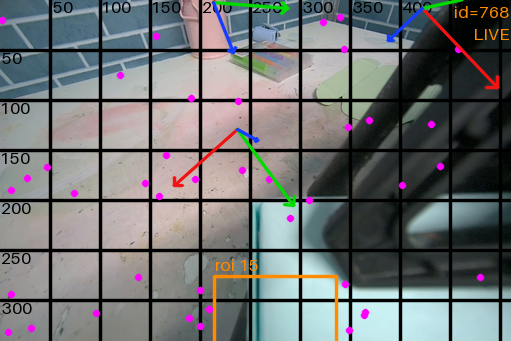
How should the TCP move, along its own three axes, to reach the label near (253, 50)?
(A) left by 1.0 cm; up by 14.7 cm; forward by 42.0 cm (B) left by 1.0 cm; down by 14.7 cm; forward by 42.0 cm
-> A
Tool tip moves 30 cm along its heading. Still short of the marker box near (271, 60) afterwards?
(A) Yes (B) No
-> A
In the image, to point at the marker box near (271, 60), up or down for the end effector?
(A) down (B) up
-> B
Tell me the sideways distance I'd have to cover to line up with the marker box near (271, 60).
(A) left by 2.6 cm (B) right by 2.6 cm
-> B
